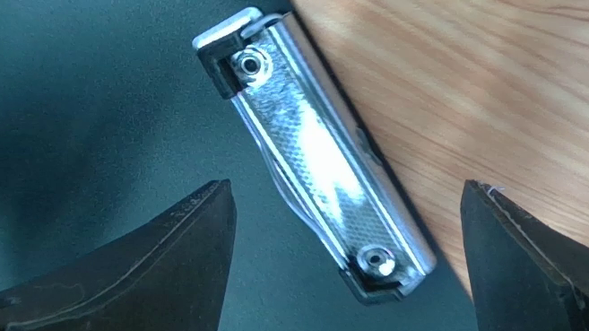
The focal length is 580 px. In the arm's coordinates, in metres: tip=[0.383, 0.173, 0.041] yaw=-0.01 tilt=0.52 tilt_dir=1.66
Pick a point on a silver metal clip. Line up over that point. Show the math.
Silver metal clip: at (257, 51)
Spot straight below the gripper: (350, 160)
Offset right in the picture ≈ -0.025 m
Offset up in the picture ≈ 0.032 m
Picture right, in the arm's axes = (cos(yaw), sin(yaw)) = (cos(-0.01), sin(-0.01)) = (1.000, -0.010)
Picture up, in the arm's axes = (-sin(yaw), cos(yaw)) = (0.010, 1.000)
Move = offset right · picture right + offset up · picture up = -0.025 · (1.000, -0.010) + 0.032 · (0.010, 1.000) = (-0.025, 0.032) m
Goal = tip + move = (0.383, 0.173) + (-0.025, 0.032) = (0.358, 0.205) m
Length of the move = √((-0.025)² + 0.032²) = 0.041 m
Lined up before moving (within 0.02 m)? 0.041 ≥ 0.02, so no
